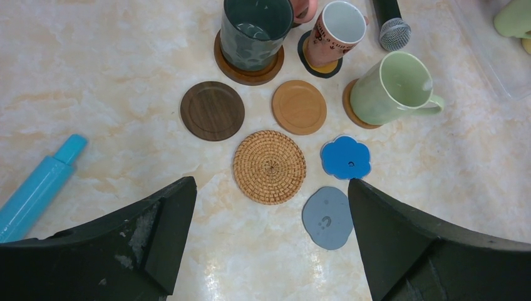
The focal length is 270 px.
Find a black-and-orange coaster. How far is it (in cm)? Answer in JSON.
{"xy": [325, 71], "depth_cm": 45.4}
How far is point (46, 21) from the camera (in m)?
0.359
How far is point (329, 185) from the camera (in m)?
0.413
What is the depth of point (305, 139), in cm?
42.0
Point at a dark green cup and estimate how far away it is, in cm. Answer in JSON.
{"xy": [257, 21], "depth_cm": 40.1}
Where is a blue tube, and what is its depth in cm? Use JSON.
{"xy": [30, 200], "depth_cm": 28.7}
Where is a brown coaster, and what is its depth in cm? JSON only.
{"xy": [270, 163], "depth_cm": 39.1}
